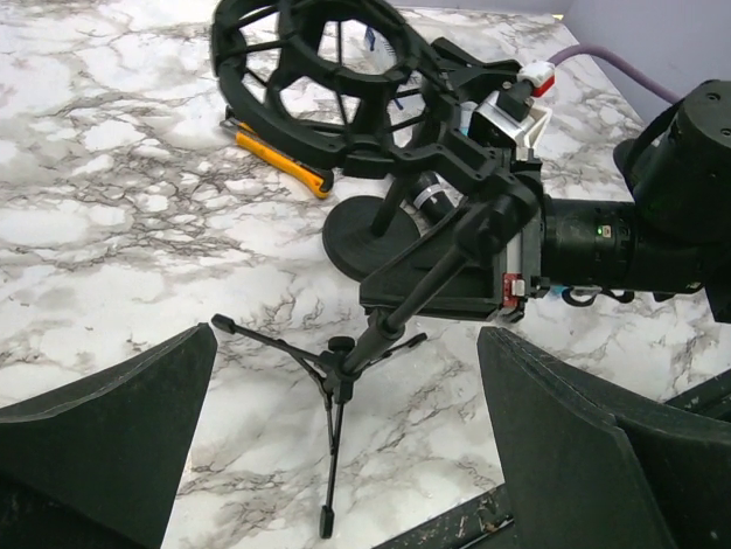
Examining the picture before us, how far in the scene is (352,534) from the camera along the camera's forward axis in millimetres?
356

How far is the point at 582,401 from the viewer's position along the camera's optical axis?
8.4 cm

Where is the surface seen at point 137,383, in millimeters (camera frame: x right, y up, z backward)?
(-50, -24, -99)

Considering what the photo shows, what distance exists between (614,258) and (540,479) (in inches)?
7.61

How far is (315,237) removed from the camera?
1.597 feet

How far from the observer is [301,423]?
388 mm

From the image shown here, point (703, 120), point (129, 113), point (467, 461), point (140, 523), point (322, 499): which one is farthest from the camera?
point (129, 113)

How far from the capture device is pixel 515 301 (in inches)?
10.13

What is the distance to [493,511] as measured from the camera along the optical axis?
1.302 ft

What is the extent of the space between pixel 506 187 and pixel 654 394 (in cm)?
46.2

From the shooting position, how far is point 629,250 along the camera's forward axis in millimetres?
251

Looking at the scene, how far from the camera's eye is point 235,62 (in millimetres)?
163

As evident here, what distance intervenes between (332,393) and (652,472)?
319 millimetres

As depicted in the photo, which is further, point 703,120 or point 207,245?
point 207,245

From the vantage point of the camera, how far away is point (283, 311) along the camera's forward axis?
43.4cm

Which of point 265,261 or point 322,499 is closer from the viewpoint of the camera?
point 322,499

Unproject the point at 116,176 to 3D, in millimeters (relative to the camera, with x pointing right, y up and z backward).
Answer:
(-249, 97, -457)

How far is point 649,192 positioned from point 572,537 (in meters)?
0.210

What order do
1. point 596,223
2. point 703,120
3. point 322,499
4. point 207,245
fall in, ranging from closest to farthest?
1. point 703,120
2. point 596,223
3. point 322,499
4. point 207,245

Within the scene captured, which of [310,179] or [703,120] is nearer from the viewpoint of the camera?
[703,120]

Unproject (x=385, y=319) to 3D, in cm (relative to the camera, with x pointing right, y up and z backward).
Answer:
(1.2, -2.7, -27.4)

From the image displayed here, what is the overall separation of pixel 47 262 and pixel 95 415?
38.8 cm

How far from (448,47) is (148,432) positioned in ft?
1.016
